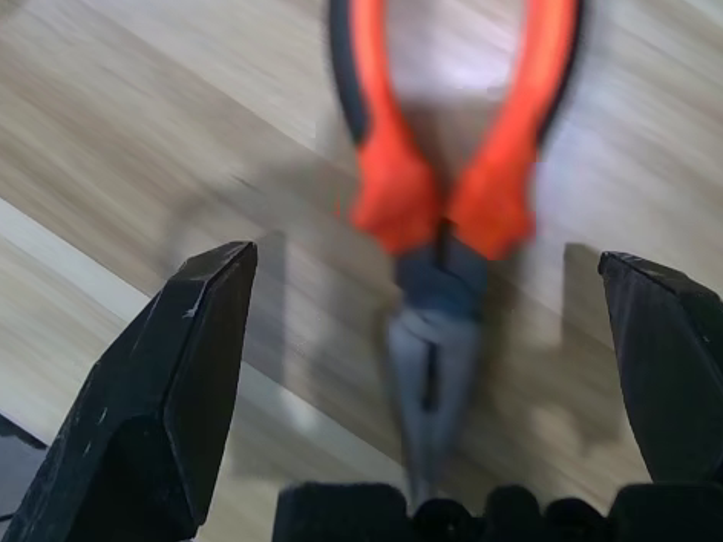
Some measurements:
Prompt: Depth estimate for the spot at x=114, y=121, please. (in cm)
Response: 16 centimetres.

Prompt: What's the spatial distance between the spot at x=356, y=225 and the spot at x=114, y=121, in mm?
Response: 69 millimetres.

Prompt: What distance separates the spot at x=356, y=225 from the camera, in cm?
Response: 15 centimetres.

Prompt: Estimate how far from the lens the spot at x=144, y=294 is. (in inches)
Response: 6 inches.

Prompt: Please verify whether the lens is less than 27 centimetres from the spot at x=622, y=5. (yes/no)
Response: Yes.

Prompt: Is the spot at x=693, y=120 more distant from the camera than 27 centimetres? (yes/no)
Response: No.

